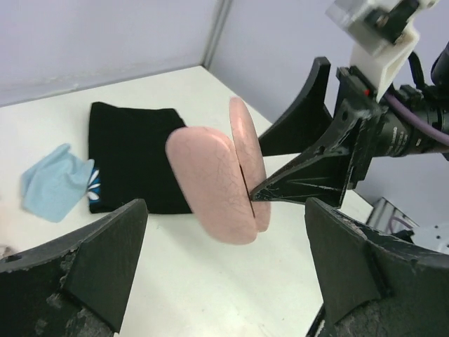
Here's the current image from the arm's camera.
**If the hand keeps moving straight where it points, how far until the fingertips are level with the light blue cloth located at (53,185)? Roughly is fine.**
8 inches

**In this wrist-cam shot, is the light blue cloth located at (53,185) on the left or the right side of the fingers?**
Left

